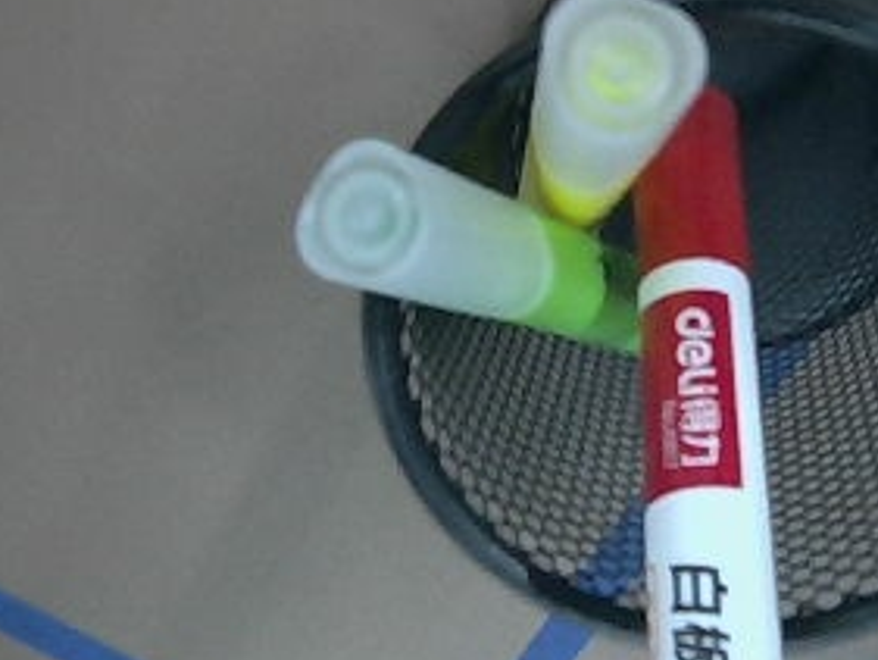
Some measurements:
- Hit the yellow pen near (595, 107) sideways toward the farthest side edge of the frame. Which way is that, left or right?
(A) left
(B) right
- A
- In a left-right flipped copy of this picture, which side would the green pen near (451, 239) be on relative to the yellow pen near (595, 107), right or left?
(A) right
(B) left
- A
